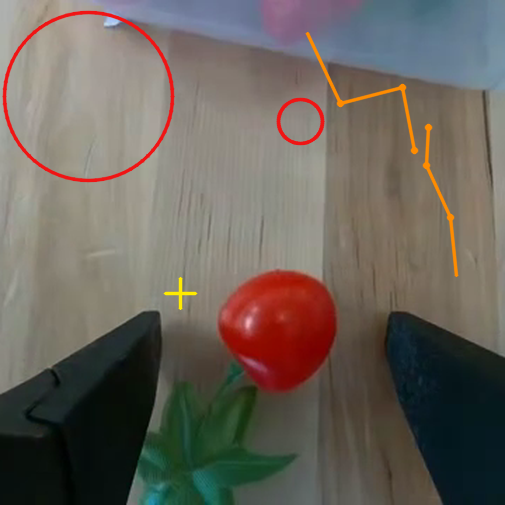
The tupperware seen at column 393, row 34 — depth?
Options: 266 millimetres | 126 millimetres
126 millimetres
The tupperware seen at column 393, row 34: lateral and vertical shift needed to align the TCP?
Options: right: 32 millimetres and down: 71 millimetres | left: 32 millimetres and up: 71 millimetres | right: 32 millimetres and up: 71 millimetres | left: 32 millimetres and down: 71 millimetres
right: 32 millimetres and up: 71 millimetres
